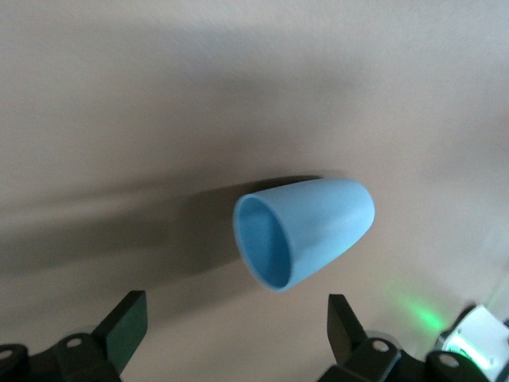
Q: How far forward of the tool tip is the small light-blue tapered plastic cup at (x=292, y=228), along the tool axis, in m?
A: About 0.035 m
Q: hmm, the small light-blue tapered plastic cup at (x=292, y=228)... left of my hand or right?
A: Right
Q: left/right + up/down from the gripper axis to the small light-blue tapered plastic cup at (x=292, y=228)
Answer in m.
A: Right by 0.033 m, up by 0.038 m
